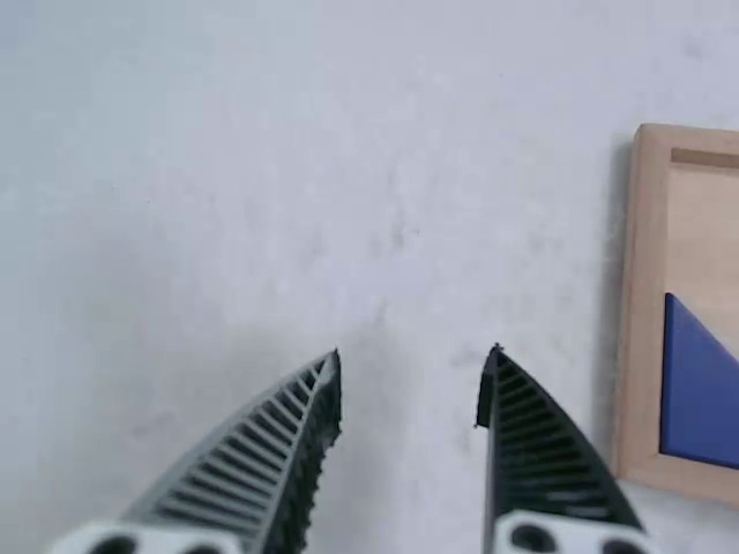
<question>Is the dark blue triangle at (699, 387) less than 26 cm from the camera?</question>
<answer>yes</answer>
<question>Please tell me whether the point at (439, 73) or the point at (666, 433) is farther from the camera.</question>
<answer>The point at (439, 73), I'd say.</answer>
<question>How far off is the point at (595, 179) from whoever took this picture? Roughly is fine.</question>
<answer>Estimated at 17 cm.</answer>
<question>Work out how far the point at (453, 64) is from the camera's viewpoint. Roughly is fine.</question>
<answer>The point at (453, 64) sits about 19 cm away.</answer>
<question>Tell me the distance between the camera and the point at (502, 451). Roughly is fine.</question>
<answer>Looks like 10 cm.</answer>
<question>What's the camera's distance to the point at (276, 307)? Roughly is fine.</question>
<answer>Looks like 17 cm.</answer>
